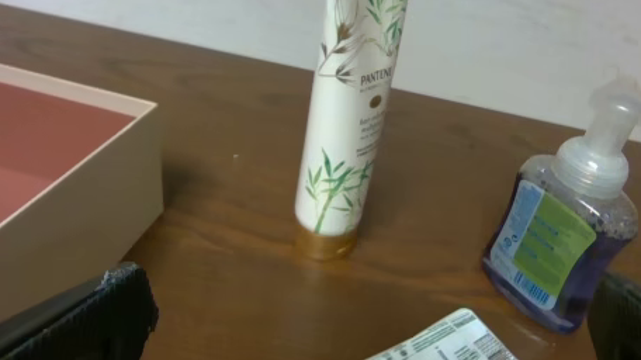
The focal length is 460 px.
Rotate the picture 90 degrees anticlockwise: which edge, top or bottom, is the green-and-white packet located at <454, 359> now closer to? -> Top.
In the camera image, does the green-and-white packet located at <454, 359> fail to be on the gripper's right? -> No.
